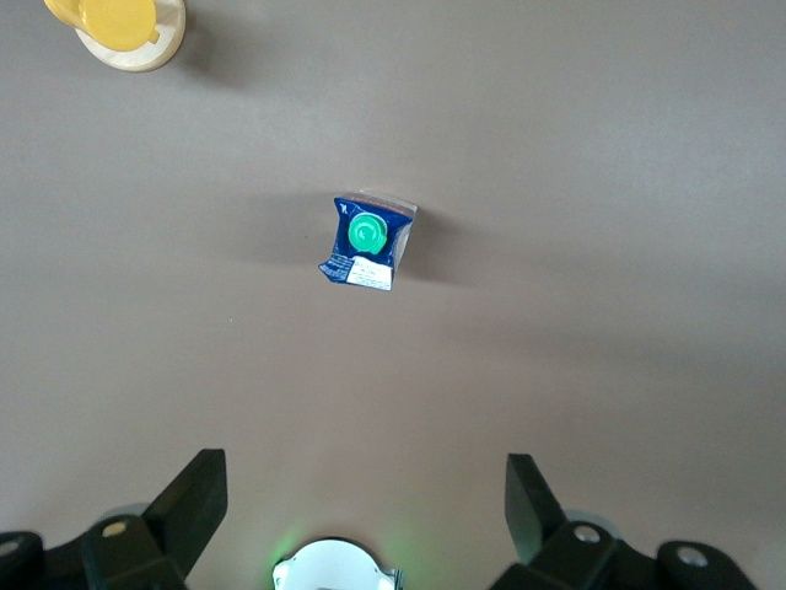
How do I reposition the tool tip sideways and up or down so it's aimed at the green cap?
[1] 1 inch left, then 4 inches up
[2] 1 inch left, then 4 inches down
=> [1]
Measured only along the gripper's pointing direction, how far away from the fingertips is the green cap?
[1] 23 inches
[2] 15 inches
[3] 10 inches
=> [3]
